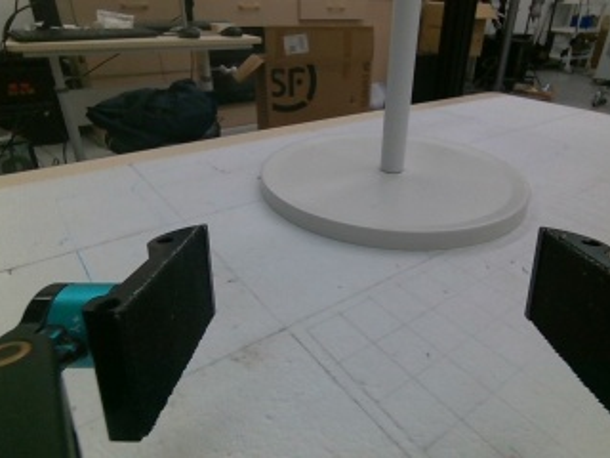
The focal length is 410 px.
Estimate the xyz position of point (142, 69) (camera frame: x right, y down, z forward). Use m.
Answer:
(-0.817, -0.802, 2.114)

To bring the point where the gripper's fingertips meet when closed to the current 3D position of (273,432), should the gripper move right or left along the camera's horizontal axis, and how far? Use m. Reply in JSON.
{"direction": "left", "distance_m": 0.028}

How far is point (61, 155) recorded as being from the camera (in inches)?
83.76

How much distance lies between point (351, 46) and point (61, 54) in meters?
1.241

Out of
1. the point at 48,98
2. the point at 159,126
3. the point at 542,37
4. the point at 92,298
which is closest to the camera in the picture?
the point at 92,298

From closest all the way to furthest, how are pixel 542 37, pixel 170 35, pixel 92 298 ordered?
pixel 92 298
pixel 170 35
pixel 542 37

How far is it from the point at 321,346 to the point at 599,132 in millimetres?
495

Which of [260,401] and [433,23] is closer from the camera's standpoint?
[260,401]

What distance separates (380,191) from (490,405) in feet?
0.567

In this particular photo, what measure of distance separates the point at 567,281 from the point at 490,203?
208 millimetres

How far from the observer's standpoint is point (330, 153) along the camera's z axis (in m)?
0.368

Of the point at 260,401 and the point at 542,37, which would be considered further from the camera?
the point at 542,37

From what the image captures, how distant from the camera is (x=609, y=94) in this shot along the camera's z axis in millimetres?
3032

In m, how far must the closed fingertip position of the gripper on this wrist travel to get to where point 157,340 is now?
0.058

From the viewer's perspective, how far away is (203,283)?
0.104m

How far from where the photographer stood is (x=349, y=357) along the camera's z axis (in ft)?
0.565

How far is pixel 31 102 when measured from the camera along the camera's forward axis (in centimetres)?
244.0

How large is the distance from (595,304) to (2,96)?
2.990 m

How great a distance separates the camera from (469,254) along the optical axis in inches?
9.54

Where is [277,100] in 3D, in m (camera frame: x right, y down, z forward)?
(-0.128, -0.612, 1.970)

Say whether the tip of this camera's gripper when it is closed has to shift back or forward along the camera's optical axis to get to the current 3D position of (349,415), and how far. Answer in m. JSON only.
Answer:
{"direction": "forward", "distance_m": 0.036}

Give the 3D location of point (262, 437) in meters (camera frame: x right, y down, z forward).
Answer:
(-0.014, 0.071, 0.141)

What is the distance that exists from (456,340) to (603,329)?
11.0 cm

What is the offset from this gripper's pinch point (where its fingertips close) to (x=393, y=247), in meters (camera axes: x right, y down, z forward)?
(0.037, 0.005, 0.136)

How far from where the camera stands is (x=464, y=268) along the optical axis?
23.0 centimetres

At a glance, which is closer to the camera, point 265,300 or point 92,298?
point 92,298

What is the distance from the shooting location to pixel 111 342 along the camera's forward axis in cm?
6.6
